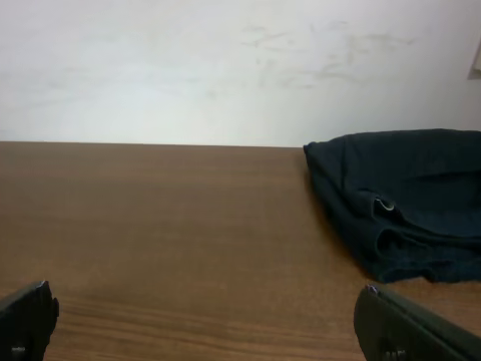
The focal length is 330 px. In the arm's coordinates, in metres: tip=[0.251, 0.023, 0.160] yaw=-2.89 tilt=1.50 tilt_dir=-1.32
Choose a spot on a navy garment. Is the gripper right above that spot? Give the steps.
Navy garment: at (428, 181)
Going straight down, the gripper lands: below the picture
Gap right in the picture ≈ 0.272 m
Gap up in the picture ≈ 0.286 m
Picture right, in the arm's axes = (cos(yaw), sin(yaw)) = (cos(-2.89), sin(-2.89)) = (-0.969, -0.249)
Picture up, in the arm's axes = (-sin(yaw), cos(yaw)) = (0.249, -0.969)
Move = gap right × picture right + gap up × picture up = 0.272 × (-0.969, -0.249) + 0.286 × (0.249, -0.969) = (-0.192, -0.345) m
New position = tip + move = (0.251, 0.023) + (-0.192, -0.345) = (0.059, -0.322) m
Distance to move = √((-0.192)² + (-0.345)²) = 0.395 m
Lined up (within 0.02 m)? 0.395 ≥ 0.02, so no
